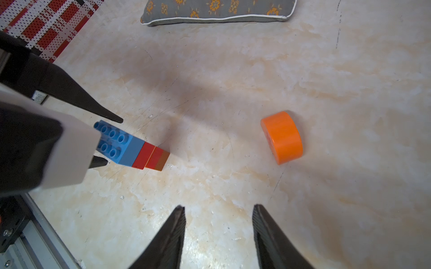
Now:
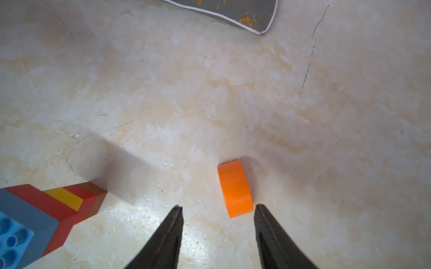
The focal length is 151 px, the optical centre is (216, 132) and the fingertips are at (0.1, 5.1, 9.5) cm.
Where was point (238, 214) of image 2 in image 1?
[288, 160]
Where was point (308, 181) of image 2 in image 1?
[365, 126]
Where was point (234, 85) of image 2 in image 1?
[268, 60]
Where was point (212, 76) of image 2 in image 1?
[248, 58]
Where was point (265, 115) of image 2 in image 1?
[302, 76]
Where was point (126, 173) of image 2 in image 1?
[184, 138]
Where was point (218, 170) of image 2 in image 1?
[261, 125]
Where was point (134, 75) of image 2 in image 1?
[190, 71]
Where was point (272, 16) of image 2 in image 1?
[294, 3]
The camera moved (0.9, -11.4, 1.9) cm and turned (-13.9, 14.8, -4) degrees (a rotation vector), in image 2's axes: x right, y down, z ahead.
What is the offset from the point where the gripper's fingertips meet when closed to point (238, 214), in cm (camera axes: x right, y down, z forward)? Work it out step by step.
Match in image 1: (288, 160)
Lens distortion: small
Corrected for the turn = (288, 160) rotated by (13.9, -14.8, 4) degrees = (243, 125)
Shift in y = 125 - 214 = -89 px
Pixels from centre = 125 - 132 = -7 px
Depth = (focal length * move down - pixels from centre * move ahead) / shift = (151 * (-11.4) - (-7) * 1.9) / (-89) = (-1721.4 - (-13.3)) / (-89) = -1708.1 / (-89) = 19.2 cm
Right of the camera ≈ 2.8 cm
Down from the camera ≈ 9.7 cm
Offset = (right, down, depth) - fingertips = (2.8, 9.7, 19.2) - (0.1, 5.1, 9.5) = (2.7, 4.6, 9.7) cm
Between the fingers? no
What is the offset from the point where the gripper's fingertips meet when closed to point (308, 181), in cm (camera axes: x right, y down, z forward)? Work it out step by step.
Match in image 1: (365, 126)
Lens distortion: small
Corrected for the turn = (365, 126) rotated by (13.9, -14.8, 4) degrees = (307, 100)
Shift in y = 100 - 181 = -81 px
Pixels from centre = 100 - 132 = -32 px
Depth = (focal length * move down - pixels from centre * move ahead) / shift = (151 * (-11.4) - (-32) * 1.9) / (-81) = (-1721.4 - (-60.8)) / (-81) = -1660.6 / (-81) = 20.5 cm
Right of the camera ≈ 12.5 cm
Down from the camera ≈ 6.3 cm
Offset = (right, down, depth) - fingertips = (12.5, 6.3, 20.5) - (0.1, 5.1, 9.5) = (12.4, 1.2, 11.0) cm
Between the fingers? no
